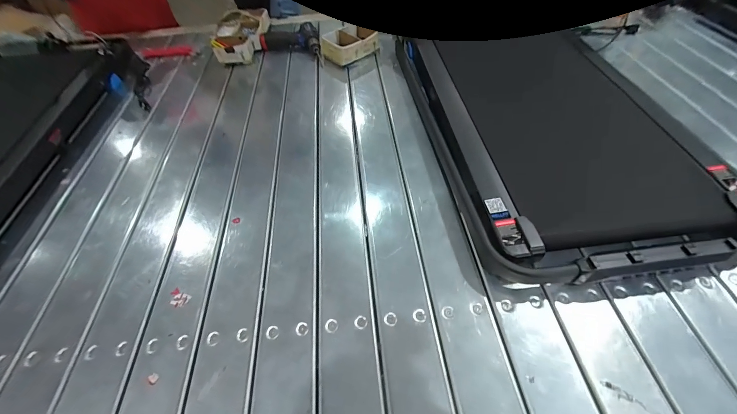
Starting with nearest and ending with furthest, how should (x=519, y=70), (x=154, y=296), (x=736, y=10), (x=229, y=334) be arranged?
1. (x=229, y=334)
2. (x=154, y=296)
3. (x=519, y=70)
4. (x=736, y=10)

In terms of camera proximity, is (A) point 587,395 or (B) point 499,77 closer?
(A) point 587,395

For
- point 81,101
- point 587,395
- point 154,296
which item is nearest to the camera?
point 587,395

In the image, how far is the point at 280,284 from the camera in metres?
0.597

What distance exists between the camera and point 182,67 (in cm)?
120.9

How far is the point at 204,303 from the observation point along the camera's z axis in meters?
0.585

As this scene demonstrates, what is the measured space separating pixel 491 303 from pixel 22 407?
76.5 centimetres

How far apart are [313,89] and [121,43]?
790 millimetres

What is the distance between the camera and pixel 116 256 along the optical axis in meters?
0.674

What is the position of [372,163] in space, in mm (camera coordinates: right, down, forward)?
(11, -110, 798)

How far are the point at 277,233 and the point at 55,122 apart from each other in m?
0.805

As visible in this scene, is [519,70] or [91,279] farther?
[519,70]

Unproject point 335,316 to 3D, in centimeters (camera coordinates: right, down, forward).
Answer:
(-5.7, 18.9, 55.3)

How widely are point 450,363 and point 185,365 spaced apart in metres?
0.425

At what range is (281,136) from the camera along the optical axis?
89.3 cm

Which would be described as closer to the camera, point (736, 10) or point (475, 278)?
point (475, 278)

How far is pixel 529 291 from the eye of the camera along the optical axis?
1.853 feet

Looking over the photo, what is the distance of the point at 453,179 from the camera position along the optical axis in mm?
689

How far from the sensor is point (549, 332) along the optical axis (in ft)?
1.697

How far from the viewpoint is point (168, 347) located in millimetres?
538

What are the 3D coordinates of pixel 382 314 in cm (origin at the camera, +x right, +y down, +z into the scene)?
(2.4, 18.5, 55.1)

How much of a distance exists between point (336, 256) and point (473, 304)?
0.267 m

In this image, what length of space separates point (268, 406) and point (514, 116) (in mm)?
803
